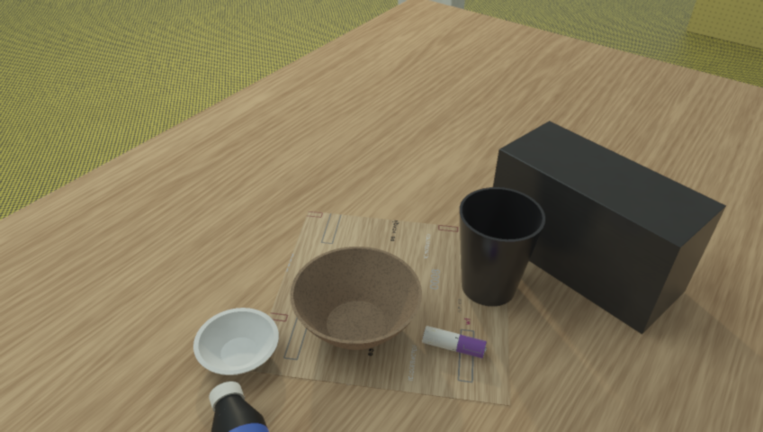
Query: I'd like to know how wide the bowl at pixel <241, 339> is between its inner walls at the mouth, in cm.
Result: ~7.6cm
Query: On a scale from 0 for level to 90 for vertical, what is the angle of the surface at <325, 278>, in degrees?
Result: ~57 deg
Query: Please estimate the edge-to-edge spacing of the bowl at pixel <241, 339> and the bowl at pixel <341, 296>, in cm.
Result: ~2.8cm
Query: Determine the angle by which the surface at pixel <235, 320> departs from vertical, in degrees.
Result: ~42 deg
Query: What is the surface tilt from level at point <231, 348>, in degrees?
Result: ~0 deg
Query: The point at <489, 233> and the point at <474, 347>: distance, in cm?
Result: ~14.5cm
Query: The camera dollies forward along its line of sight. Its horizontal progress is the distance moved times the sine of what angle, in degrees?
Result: ~50 deg
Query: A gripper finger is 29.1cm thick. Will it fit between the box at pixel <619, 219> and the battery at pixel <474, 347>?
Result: no
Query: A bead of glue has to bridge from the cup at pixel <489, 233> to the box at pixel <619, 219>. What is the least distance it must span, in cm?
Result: ~2.5cm
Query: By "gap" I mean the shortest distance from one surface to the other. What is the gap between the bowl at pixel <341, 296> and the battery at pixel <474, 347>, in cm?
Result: ~2.3cm
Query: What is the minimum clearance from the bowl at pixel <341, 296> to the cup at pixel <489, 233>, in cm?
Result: ~5.7cm
